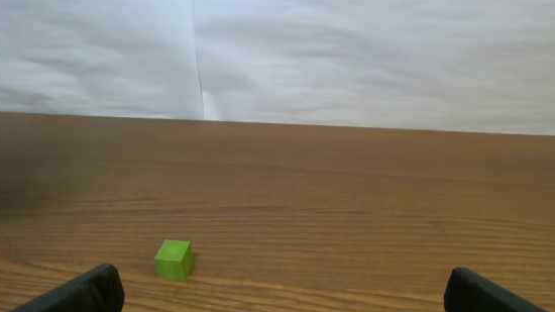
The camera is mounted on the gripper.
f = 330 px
> Which answer, right or left, is the mistaken side of the gripper where the small green plastic cube at <175, 256> sits in the camera view?
right
> With the camera held level facing south, which way from centre lies the small green plastic cube at <175, 256>, east or west?
east
